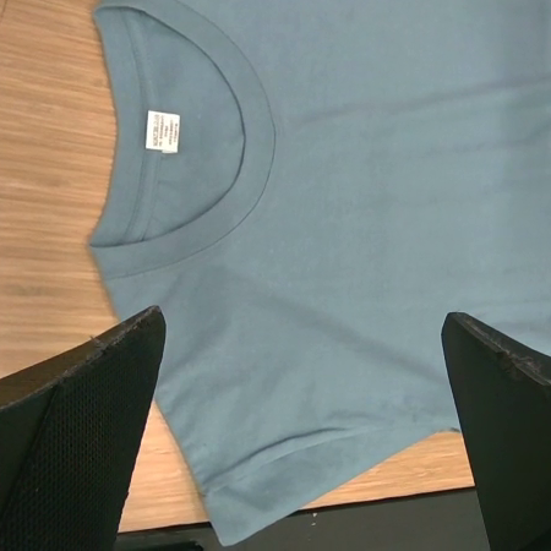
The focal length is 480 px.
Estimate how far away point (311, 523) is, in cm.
36.2
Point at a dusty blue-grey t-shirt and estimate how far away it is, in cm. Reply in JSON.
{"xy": [419, 141], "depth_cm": 41.1}
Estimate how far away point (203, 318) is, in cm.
33.3
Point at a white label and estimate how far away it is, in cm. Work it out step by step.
Position in the image: (163, 125)
Edges: (160, 151), (164, 113)
Span in the image = √((164 − 160)² + (151 − 113)²) = 38 px
True span ≈ 2.6 cm
Distance from the camera = focal length × true span / span in the image = 480 × 2.6 / 38 = 32.8 cm
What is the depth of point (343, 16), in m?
0.383
